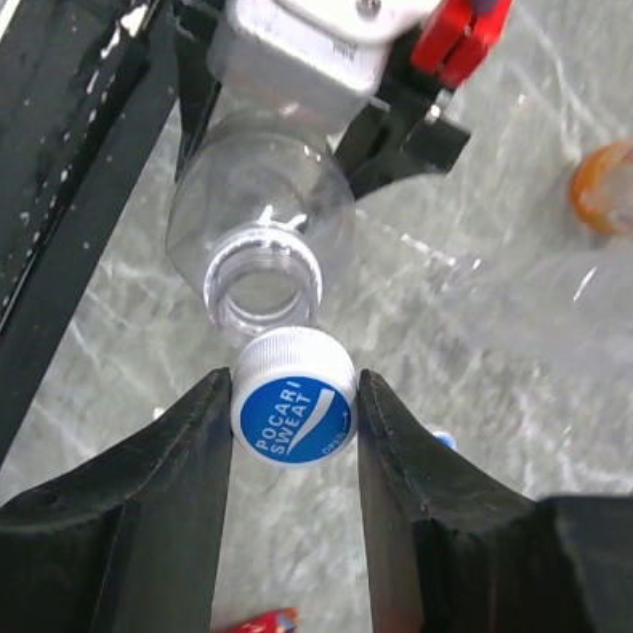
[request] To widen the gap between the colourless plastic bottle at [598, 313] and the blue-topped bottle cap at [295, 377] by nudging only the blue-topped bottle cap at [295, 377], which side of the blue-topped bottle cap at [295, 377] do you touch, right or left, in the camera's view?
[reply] right
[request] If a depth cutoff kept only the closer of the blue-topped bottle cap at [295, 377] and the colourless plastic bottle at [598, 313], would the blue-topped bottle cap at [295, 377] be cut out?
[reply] no
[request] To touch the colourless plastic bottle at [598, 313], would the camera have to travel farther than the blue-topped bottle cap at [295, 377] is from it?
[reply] yes
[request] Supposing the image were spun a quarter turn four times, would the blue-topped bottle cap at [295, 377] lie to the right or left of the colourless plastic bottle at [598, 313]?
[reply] left
